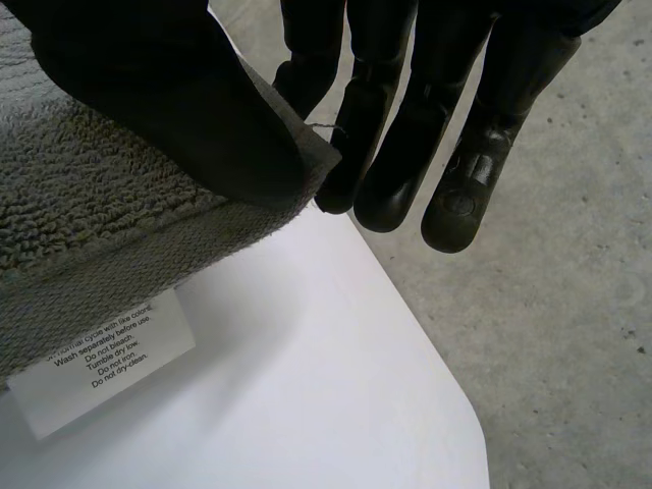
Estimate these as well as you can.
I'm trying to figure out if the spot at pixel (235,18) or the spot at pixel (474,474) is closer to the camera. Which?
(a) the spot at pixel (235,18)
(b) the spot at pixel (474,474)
(b) the spot at pixel (474,474)
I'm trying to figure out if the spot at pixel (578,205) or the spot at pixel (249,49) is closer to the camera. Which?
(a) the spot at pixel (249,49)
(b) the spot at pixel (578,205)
(b) the spot at pixel (578,205)
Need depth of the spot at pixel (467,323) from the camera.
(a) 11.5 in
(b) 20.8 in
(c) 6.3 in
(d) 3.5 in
(b) 20.8 in
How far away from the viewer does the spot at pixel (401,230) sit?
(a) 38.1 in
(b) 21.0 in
(b) 21.0 in
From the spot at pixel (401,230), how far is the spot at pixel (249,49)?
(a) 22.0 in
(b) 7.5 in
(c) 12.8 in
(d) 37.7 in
(c) 12.8 in
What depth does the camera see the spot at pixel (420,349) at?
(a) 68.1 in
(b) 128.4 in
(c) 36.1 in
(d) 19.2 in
(d) 19.2 in
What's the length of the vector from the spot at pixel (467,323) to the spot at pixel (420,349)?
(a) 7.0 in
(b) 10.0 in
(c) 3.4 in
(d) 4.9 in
(c) 3.4 in
